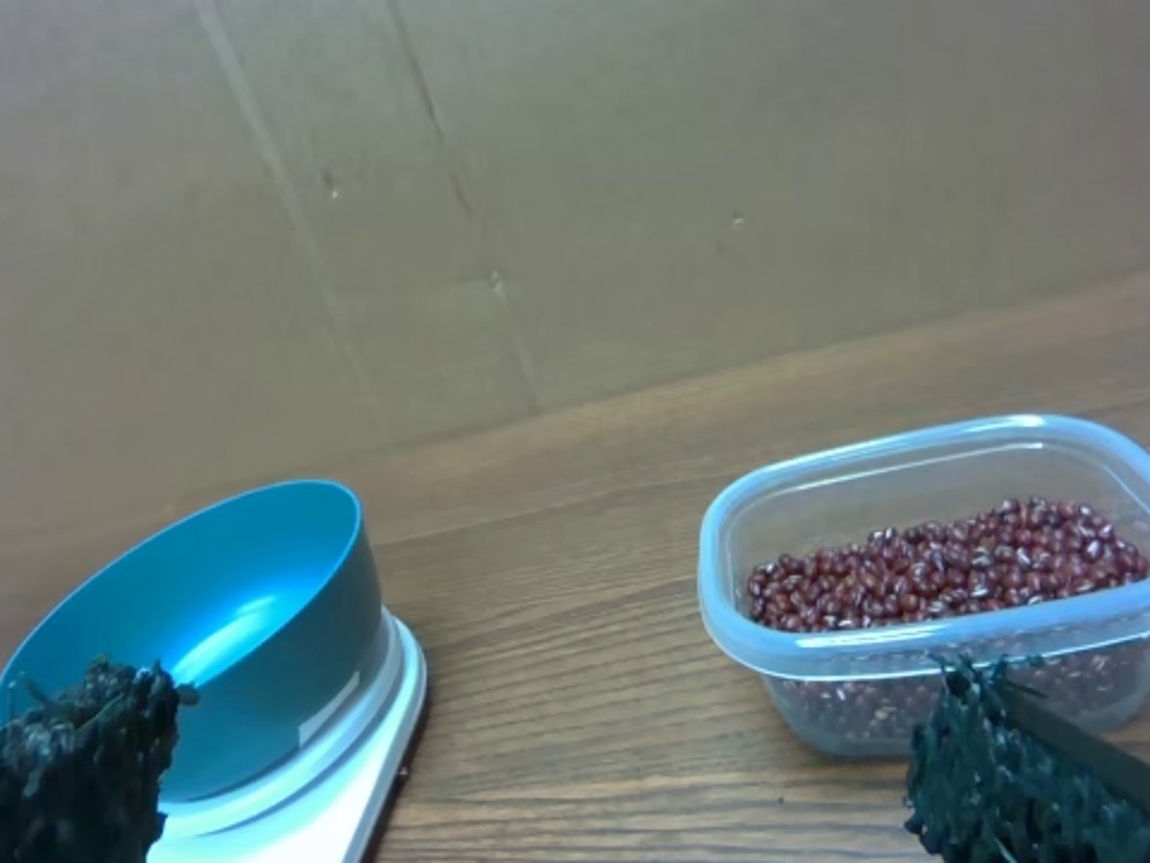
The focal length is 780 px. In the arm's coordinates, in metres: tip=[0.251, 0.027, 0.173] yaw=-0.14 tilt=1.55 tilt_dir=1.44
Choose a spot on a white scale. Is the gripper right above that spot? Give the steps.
White scale: at (300, 816)
Going straight down, the gripper lands: below the image
Gap right in the image ≈ -0.162 m
Gap up in the image ≈ 0.141 m
Image right, in the arm's axes = (cos(yaw), sin(yaw)) = (cos(-0.14), sin(-0.14)) = (0.990, -0.140)
Image up, in the arm's axes = (-sin(yaw), cos(yaw)) = (0.140, 0.990)
Move = gap right · image right + gap up · image up = -0.162 · (0.990, -0.140) + 0.141 · (0.140, 0.990) = (-0.141, 0.162) m
Target = tip + move = (0.251, 0.027) + (-0.141, 0.162) = (0.110, 0.189) m
Distance to move = √((-0.141)² + 0.162²) = 0.215 m
Lined up (within 0.02 m)? 0.215 ≥ 0.02, so no
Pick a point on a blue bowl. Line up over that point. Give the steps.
Blue bowl: at (240, 600)
Going straight down, the gripper lands: below the image
Gap right in the image ≈ -0.225 m
Gap up in the image ≈ 0.265 m
Image right, in the arm's axes = (cos(yaw), sin(yaw)) = (cos(-0.14), sin(-0.14)) = (0.990, -0.140)
Image up, in the arm's axes = (-sin(yaw), cos(yaw)) = (0.140, 0.990)
Move = gap right · image right + gap up · image up = -0.225 · (0.990, -0.140) + 0.265 · (0.140, 0.990) = (-0.186, 0.294) m
Target = tip + move = (0.251, 0.027) + (-0.186, 0.294) = (0.065, 0.321) m
Distance to move = √((-0.186)² + 0.294²) = 0.348 m
Lined up before the move (within 0.02 m)? 0.348 ≥ 0.02, so no
